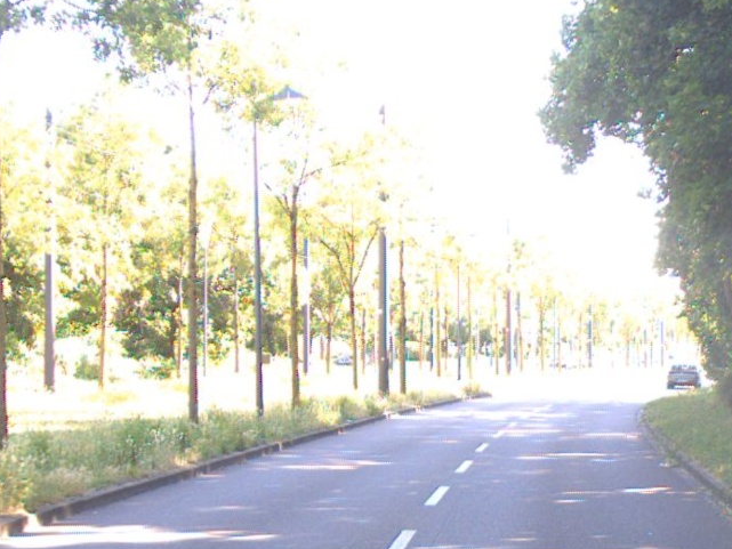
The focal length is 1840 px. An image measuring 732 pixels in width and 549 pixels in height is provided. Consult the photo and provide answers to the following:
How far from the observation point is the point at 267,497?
68.7 ft

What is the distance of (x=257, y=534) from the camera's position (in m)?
16.4

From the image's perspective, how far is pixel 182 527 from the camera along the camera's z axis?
55.2 ft

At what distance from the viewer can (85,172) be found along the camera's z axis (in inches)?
2459

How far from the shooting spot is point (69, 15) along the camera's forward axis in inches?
847

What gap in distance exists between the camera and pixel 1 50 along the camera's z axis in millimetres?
20047

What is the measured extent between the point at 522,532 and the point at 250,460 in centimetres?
1152

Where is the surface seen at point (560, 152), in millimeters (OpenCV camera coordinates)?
(4083, -2464, 38789)

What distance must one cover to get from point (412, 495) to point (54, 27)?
647cm

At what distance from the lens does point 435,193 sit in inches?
2265

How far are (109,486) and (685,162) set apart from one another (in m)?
9.27

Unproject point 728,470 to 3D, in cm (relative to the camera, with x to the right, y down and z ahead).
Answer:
(444, 230, 2231)

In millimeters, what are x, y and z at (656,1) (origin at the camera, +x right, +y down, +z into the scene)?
(4280, -3843, 27122)

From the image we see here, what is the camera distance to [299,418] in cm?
3497

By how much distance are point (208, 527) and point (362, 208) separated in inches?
1277

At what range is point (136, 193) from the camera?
62469mm
